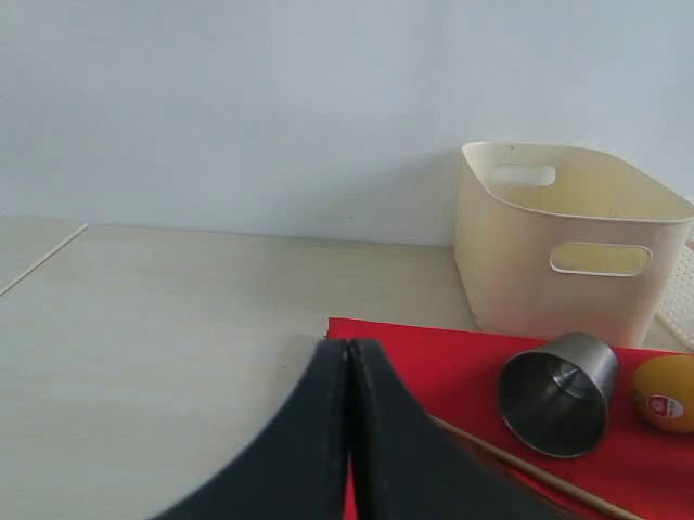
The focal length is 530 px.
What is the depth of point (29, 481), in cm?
33.9
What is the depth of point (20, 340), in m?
0.471
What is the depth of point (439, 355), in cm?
45.1
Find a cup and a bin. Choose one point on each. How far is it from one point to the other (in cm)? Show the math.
Cup: pixel (558, 392), depth ≈ 41.1 cm
Bin: pixel (575, 243), depth ≈ 42.9 cm
Gap in the image plane ≈ 11.6 cm
Depth gap = 42.9 − 41.1 = 1.8 cm
Total distance = √(gap in the image plane² + depth gap²) = √(11.6² + 1.8²) = 11.7 cm
